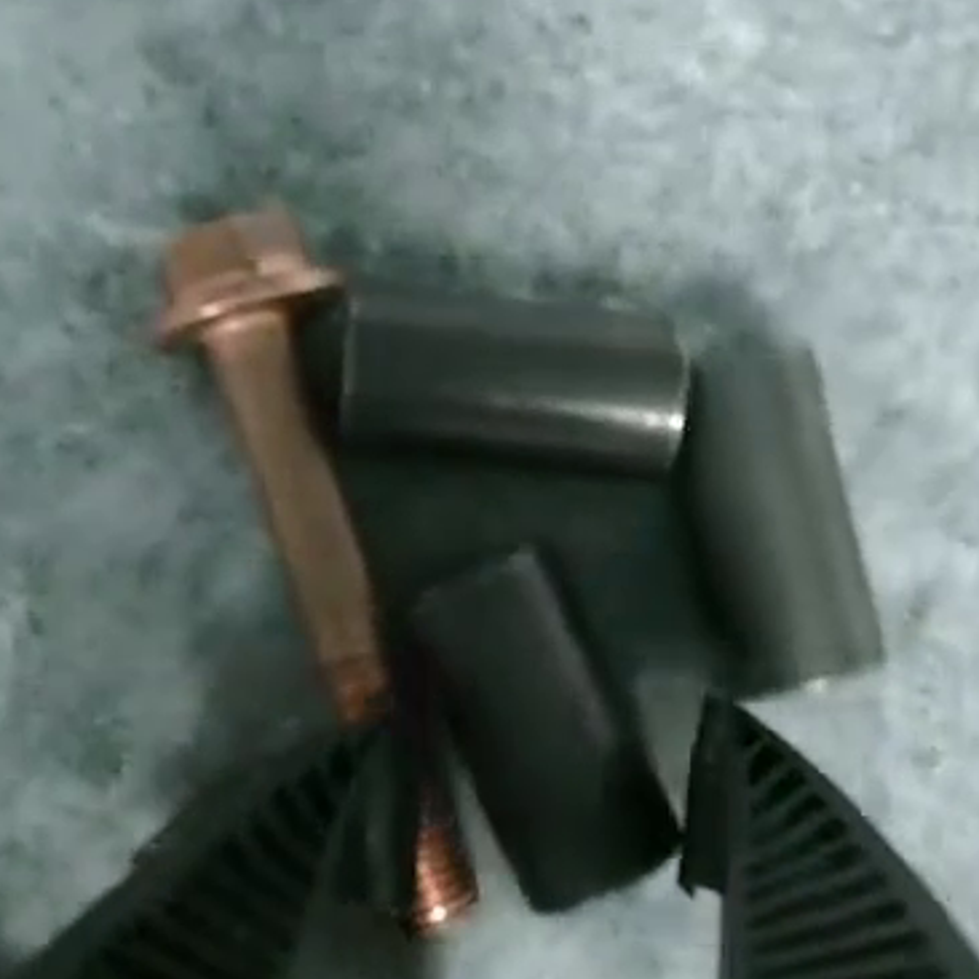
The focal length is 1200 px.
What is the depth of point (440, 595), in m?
0.12
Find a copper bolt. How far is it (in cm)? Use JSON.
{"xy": [284, 461], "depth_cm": 12.1}
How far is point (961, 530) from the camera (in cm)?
13.6
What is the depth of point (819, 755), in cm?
13.3
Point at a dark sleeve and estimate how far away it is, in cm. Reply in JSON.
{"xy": [525, 675], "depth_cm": 11.9}
